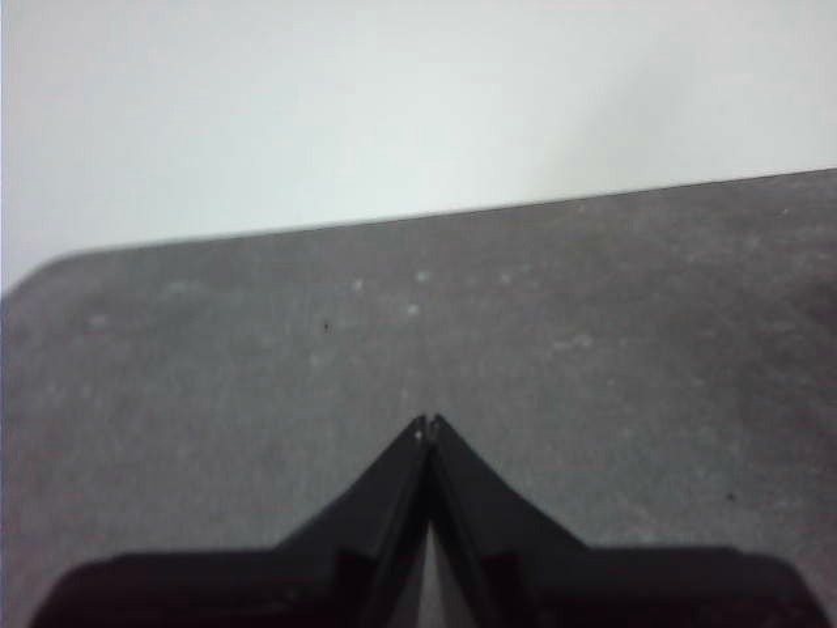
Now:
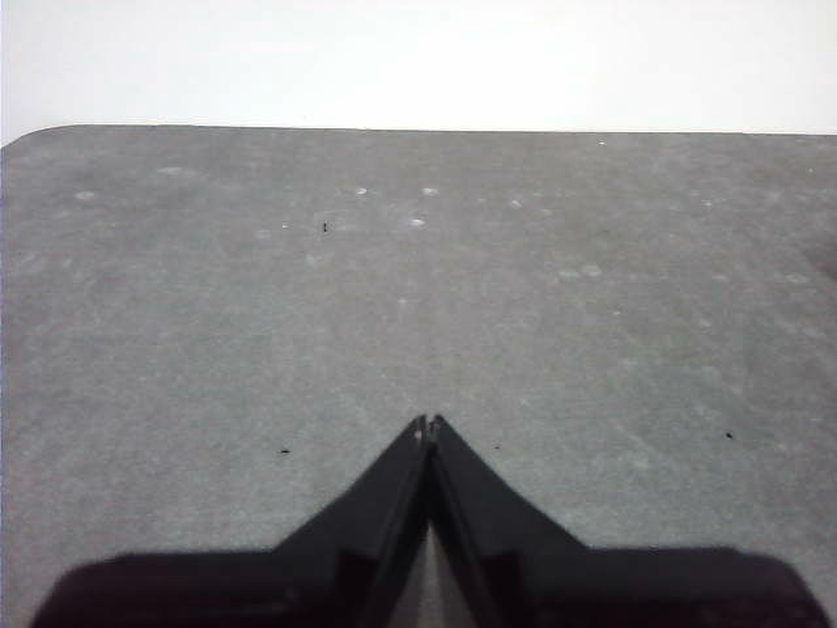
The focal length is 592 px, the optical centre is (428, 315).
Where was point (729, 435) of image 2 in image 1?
[730, 496]
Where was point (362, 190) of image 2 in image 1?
[359, 283]
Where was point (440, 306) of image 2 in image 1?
[441, 394]
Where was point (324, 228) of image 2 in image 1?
[326, 326]
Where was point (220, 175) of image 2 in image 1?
[224, 285]
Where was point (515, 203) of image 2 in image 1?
[505, 280]
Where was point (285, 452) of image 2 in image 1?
hidden
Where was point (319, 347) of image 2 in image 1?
[329, 449]
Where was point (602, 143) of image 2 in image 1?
[582, 209]
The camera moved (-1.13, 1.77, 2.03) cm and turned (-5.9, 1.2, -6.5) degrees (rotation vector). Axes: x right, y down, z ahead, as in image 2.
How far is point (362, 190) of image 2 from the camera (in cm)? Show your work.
In image 1: (359, 283)
Lens distortion: small
With the camera's turn undone = (359, 283) rotated by (5.9, -1.2, 6.5) degrees = (353, 213)
Disparity in y = 213 - 190 = 23 px
Pixels from centre = 213 - 315 = -102 px
Depth = (focal length × move down - pixels from centre × move ahead) / disparity = (592 × 1.77 - (-102) × 2.03) / 23 = (1047.84 - (-207.06)) / 23 = 1254.9 / 23 = 54.6 cm
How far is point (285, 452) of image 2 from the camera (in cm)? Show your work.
In image 1: hidden, so can't triangulate
Depth ≈ 28.2 cm
